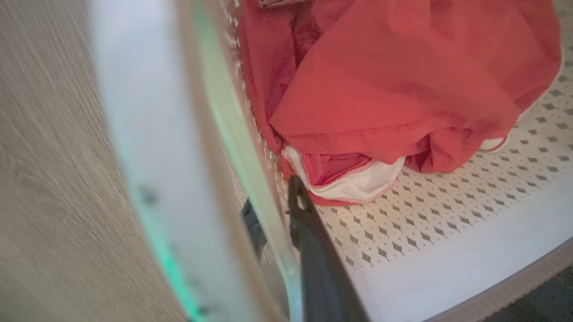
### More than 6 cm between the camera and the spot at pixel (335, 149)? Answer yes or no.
yes

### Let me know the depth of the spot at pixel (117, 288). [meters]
0.273

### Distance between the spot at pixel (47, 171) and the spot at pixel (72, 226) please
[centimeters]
6.8

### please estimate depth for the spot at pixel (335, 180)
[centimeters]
15.0

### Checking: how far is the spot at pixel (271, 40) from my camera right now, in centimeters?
12.5

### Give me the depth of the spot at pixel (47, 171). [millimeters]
205

